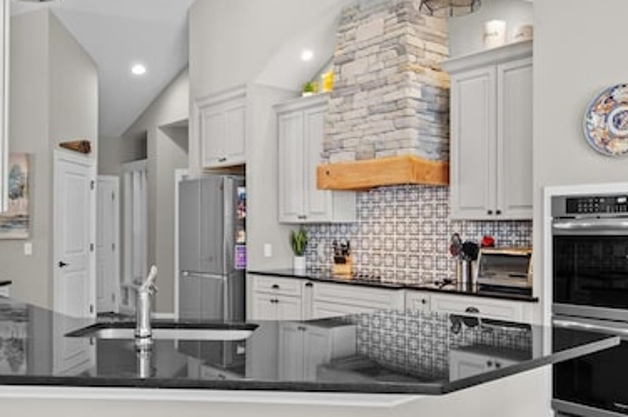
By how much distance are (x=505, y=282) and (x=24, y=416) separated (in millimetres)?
3213

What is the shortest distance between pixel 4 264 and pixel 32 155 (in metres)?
1.13

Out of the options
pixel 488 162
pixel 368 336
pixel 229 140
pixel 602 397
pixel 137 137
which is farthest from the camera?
pixel 137 137

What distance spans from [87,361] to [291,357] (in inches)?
23.3

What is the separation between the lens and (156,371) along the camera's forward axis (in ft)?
5.76

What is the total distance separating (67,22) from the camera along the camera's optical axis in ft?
23.0

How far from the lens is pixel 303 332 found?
2.32 m

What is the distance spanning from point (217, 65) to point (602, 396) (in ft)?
14.7

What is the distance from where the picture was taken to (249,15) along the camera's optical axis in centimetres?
604

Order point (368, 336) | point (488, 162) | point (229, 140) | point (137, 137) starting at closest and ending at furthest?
point (368, 336)
point (488, 162)
point (229, 140)
point (137, 137)

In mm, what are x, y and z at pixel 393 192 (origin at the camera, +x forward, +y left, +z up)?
(5356, -642, 125)

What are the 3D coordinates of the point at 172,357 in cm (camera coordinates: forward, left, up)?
(192, 42, -45)

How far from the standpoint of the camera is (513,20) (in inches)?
184

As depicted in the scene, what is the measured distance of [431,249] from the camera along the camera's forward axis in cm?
504

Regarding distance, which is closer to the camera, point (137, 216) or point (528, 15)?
point (528, 15)

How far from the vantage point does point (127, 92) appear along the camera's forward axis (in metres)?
8.41

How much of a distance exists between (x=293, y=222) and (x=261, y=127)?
90 centimetres

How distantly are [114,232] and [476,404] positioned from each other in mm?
8262

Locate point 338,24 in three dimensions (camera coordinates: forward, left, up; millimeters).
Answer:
(5625, -201, 1558)

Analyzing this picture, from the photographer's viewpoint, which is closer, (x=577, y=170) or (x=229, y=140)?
(x=577, y=170)

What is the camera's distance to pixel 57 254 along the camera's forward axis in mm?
6889

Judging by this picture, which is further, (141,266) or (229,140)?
(141,266)

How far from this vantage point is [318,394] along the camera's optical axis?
1807 mm
